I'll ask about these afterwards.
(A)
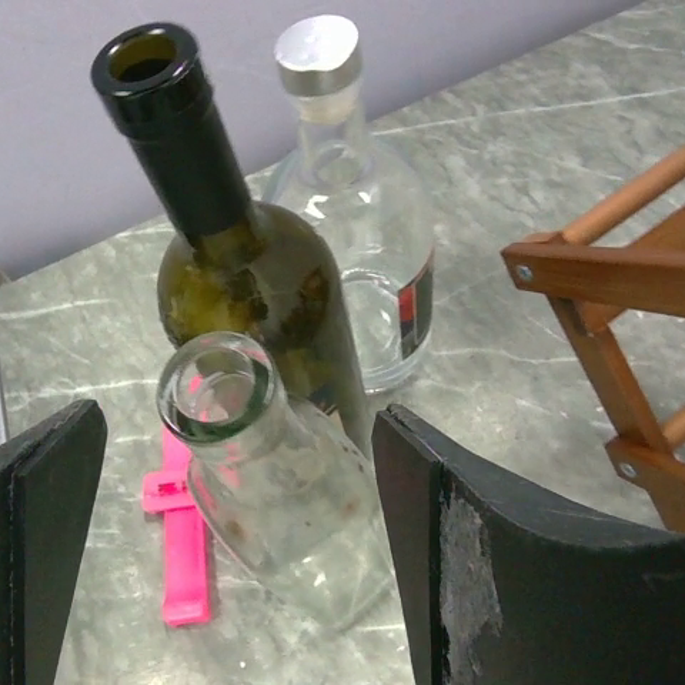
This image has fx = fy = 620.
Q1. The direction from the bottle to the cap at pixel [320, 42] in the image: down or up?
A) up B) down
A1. A

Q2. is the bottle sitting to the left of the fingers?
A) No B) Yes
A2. A

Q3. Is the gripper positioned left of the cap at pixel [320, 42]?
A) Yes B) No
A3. A

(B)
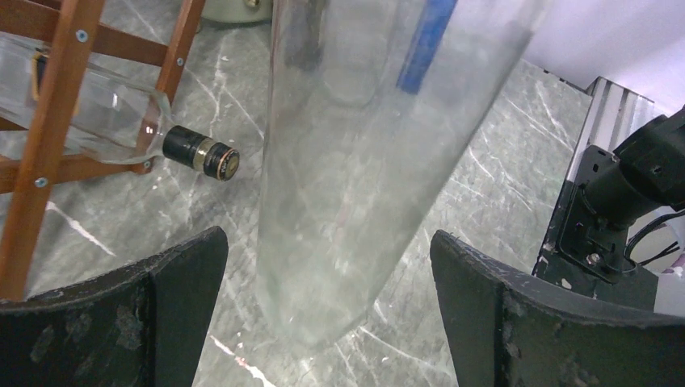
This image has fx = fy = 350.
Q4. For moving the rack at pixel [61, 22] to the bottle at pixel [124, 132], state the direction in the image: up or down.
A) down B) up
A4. A

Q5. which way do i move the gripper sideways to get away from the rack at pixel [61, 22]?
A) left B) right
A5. B

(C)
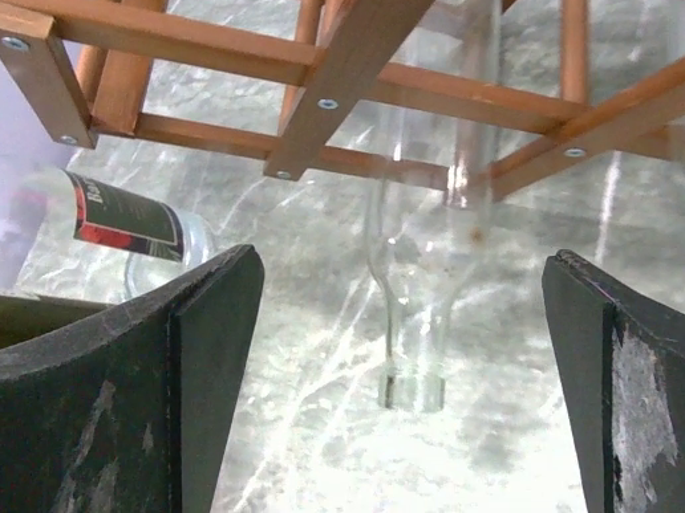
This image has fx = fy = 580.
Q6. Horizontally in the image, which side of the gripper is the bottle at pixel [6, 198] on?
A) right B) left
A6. B

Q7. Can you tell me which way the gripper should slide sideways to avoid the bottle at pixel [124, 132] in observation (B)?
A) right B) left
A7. A

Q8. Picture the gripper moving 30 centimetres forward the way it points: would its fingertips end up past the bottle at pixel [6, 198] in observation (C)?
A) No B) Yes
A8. B

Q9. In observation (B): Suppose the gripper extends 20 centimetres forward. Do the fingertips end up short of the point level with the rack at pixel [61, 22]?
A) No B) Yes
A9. A

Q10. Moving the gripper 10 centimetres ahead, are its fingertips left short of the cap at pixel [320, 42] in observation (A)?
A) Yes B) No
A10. A

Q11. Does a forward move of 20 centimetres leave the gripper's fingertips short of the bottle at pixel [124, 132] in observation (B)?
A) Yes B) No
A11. B

